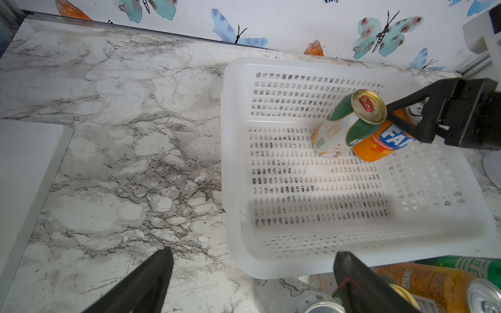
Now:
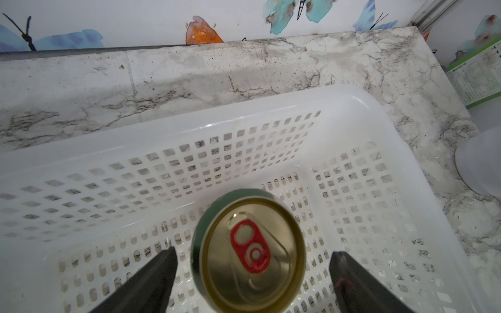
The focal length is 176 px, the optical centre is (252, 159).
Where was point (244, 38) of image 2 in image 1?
[337, 57]
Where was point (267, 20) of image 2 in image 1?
[354, 49]
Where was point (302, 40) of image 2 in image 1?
[373, 65]
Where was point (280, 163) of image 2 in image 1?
hidden
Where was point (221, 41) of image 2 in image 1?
[323, 56]
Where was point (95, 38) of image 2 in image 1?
[264, 42]
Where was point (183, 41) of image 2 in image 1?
[303, 52]
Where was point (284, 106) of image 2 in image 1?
[375, 74]
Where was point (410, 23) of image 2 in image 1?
[456, 71]
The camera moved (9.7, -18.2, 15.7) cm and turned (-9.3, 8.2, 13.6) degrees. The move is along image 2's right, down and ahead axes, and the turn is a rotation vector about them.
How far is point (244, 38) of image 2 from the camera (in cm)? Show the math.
Match in image 1: (337, 57)
Lens distortion: small, but non-square pixels can throw off triangulation
Depth by eye ~ 27.5 cm
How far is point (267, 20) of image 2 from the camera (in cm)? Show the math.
Match in image 1: (354, 49)
Lens distortion: small, but non-square pixels can throw off triangulation
Depth by eye ~ 26.1 cm
